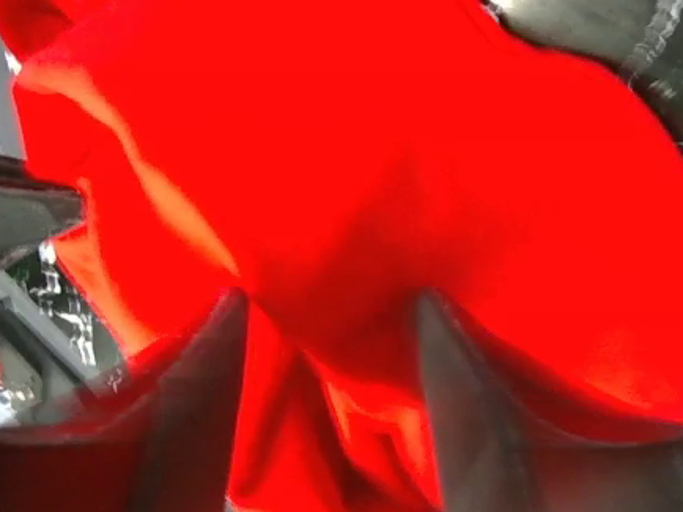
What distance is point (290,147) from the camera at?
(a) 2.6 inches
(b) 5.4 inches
b
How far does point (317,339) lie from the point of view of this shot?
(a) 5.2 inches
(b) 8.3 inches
a
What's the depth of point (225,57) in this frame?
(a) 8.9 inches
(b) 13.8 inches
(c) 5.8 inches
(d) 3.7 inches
c
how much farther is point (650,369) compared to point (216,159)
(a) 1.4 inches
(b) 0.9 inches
b
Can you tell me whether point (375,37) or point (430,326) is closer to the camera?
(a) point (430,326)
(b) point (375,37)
a
